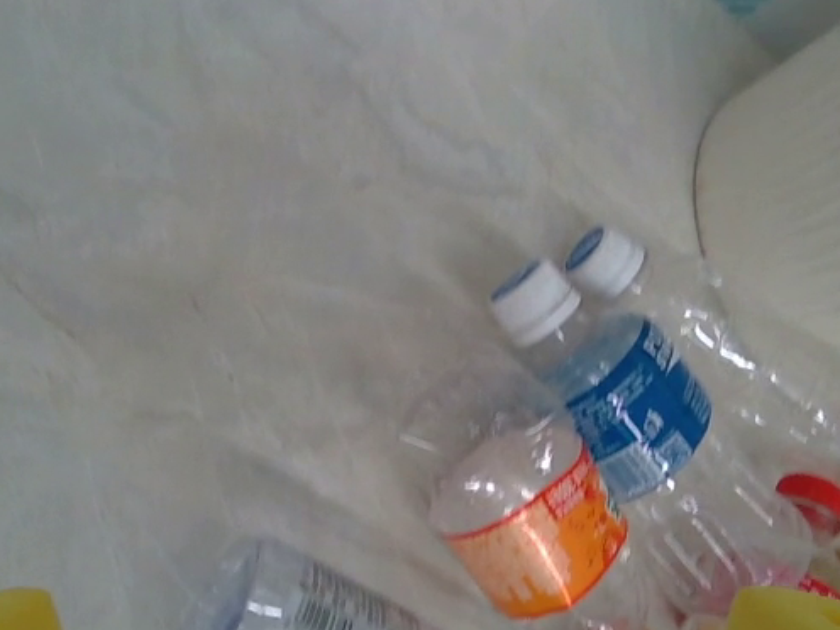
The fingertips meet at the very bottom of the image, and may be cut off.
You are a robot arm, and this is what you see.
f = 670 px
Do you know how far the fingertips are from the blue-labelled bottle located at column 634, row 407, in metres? 0.169
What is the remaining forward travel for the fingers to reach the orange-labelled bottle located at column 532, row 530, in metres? 0.103
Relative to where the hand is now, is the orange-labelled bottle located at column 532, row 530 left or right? right
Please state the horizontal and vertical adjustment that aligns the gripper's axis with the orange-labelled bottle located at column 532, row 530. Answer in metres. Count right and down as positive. (0.047, 0.068)
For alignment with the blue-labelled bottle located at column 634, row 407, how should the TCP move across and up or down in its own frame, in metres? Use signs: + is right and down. (0.088, 0.043)
